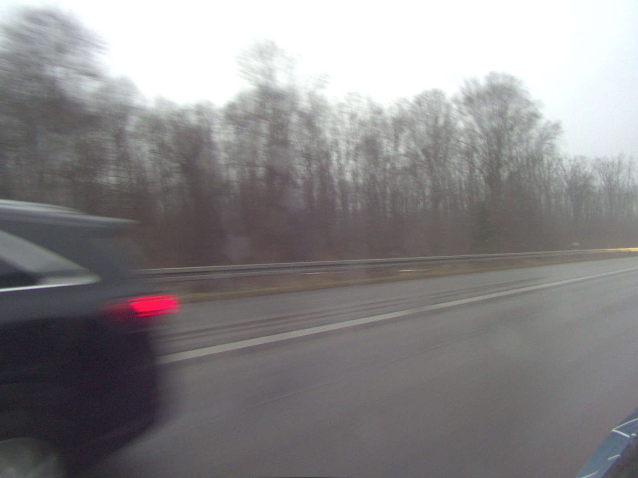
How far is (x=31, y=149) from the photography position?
34297 mm

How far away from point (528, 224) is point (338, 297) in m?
43.6

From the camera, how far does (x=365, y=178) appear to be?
61.7ft

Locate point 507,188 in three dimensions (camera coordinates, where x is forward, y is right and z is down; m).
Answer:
(48.26, 22.69, -5.83)

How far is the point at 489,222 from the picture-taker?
4585cm

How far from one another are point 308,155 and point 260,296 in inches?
1091

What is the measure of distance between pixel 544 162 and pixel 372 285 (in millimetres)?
52044

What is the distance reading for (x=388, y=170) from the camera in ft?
186

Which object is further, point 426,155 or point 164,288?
point 426,155

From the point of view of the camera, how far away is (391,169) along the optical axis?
55.7 meters

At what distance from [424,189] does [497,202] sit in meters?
9.88

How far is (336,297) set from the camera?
9725 millimetres

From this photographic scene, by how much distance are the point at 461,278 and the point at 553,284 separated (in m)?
2.96

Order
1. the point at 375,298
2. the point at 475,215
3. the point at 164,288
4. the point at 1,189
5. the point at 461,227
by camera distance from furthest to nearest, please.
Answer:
the point at 461,227, the point at 475,215, the point at 164,288, the point at 375,298, the point at 1,189

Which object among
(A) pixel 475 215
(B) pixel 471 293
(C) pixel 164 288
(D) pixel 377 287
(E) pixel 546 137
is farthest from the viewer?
(E) pixel 546 137

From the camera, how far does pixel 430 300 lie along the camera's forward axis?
9.51 m

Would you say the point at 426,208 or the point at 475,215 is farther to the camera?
the point at 426,208

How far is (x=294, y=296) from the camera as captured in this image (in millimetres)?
9904

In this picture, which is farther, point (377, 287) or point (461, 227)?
point (461, 227)

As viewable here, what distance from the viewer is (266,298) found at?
9.66m

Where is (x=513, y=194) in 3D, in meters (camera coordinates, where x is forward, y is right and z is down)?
(48.04, 23.21, -5.13)

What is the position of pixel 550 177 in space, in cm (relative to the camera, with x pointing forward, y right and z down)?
(4992, 2873, -736)

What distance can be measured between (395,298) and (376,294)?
35.6 inches
